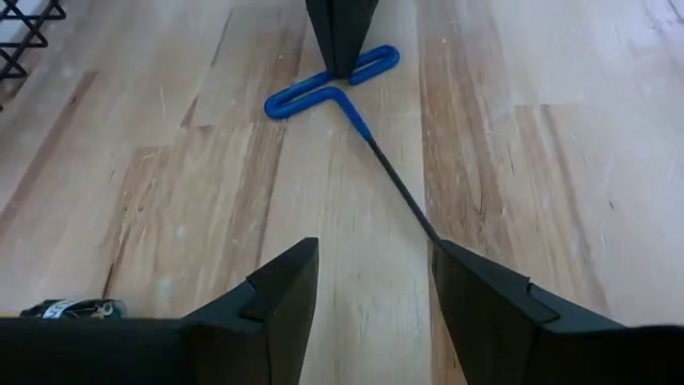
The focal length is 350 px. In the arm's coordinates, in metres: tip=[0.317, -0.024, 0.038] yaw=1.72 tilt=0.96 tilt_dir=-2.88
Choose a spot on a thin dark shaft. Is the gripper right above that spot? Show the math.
Thin dark shaft: pixel (425, 225)
Spot straight below the gripper: (384, 287)
Gap right in the image ≈ 0.019 m
Gap up in the image ≈ 0.024 m
Image right, in the arm's axes = (cos(yaw), sin(yaw)) = (cos(1.72), sin(1.72)) = (-0.149, 0.989)
Image up, in the arm's axes = (-sin(yaw), cos(yaw)) = (-0.989, -0.149)
Move = gap right · image right + gap up · image up = 0.019 · (-0.149, 0.989) + 0.024 · (-0.989, -0.149) = (-0.027, 0.015) m
Goal = tip + move = (0.317, -0.024) + (-0.027, 0.015) = (0.290, -0.009) m
Length of the move = √((-0.027)² + 0.015²) = 0.031 m
Lined up (within 0.02 m)? 0.031 ≥ 0.02, so no
